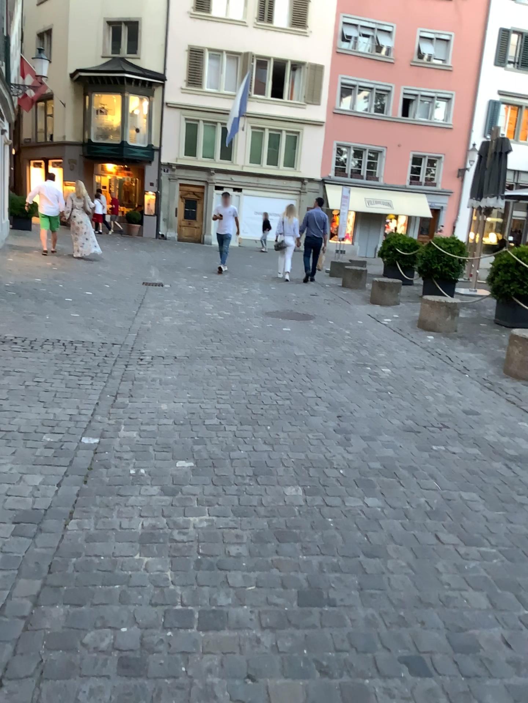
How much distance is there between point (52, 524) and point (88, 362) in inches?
95.9

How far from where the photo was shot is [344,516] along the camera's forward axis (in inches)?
101

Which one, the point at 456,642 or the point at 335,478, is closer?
the point at 456,642

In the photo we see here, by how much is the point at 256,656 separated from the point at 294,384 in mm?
2845

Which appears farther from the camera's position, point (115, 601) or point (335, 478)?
point (335, 478)

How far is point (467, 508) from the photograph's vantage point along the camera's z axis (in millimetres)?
2764

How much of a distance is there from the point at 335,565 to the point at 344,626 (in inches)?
13.1

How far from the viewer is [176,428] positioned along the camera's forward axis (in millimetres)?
3455

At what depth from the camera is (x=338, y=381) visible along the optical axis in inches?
184

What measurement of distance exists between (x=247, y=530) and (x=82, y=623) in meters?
0.78

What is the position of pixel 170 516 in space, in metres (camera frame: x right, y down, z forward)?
(-0.39, 0.73, 2.48)

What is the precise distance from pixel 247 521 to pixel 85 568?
2.24 ft

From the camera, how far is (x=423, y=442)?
11.7 feet

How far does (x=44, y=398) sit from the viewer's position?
3.81 metres

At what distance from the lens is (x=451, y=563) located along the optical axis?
2291mm

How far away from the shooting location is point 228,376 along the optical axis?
4.54m

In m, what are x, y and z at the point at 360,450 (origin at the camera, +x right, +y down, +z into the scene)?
(0.56, 0.61, 3.34)

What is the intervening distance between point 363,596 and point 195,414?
188cm

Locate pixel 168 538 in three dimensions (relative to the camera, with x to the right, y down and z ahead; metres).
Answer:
(-0.38, 0.77, 2.31)

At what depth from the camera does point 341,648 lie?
1770 mm
